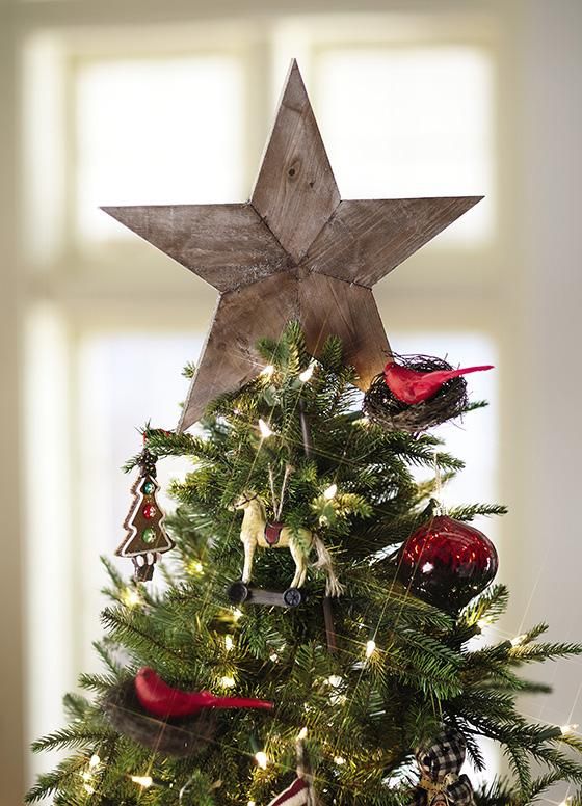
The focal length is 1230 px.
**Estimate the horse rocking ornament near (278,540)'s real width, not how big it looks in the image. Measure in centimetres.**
9.8 centimetres.

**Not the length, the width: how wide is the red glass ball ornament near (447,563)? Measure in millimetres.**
98 millimetres.

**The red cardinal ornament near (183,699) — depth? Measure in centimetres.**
113.6 centimetres.

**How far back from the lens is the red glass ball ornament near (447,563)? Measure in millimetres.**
1193 millimetres.

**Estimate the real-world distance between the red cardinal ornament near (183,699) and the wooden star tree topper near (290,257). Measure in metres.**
0.436 metres.

